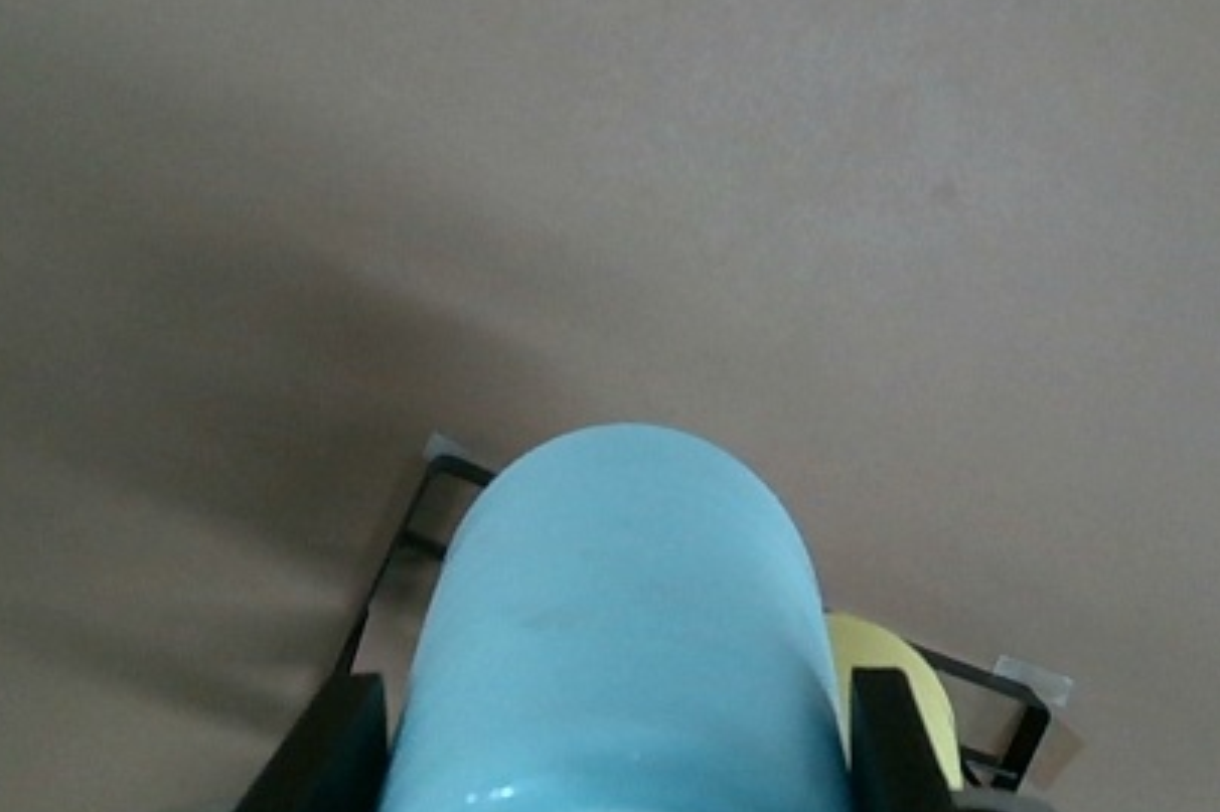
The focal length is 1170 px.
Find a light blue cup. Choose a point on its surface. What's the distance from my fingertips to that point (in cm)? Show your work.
Where the fingertips would meet: pixel (618, 721), depth ≈ 16.4 cm
Light blue cup: pixel (617, 795), depth ≈ 11.0 cm
Ahead = object depth - fingertip depth = 11.0 - 16.4 = -5.4 cm
Right of the fingertips ≈ 0.3 cm
Down from the fingertips ≈ -1.4 cm
Distance = √(ahead² + right² + down²) = √((-5.4)² + 0.3² + (-1.4)²) = 5.6 cm
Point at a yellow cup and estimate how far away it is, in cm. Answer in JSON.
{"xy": [853, 629], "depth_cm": 33.8}
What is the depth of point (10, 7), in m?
0.328
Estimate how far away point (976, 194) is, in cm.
38.5
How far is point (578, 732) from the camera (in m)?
0.114
